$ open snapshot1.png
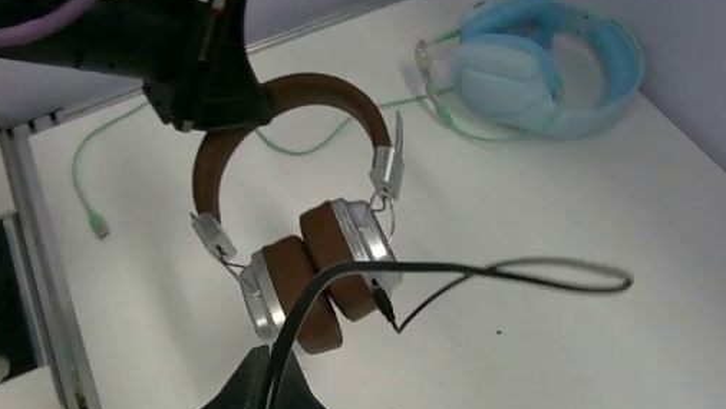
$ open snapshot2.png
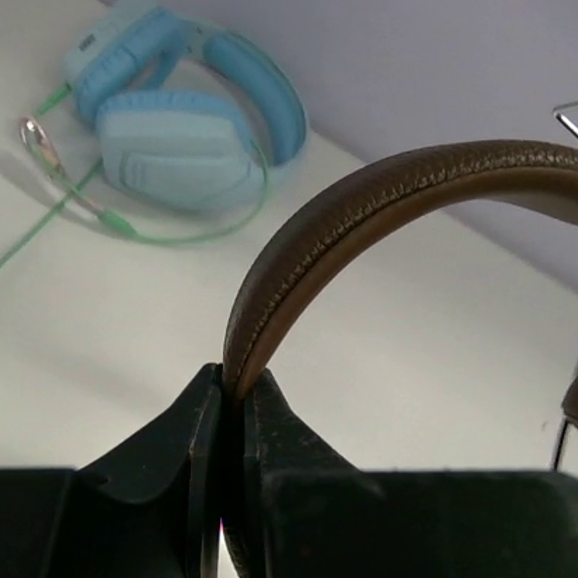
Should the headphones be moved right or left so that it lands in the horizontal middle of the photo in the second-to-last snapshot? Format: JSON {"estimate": "left"}
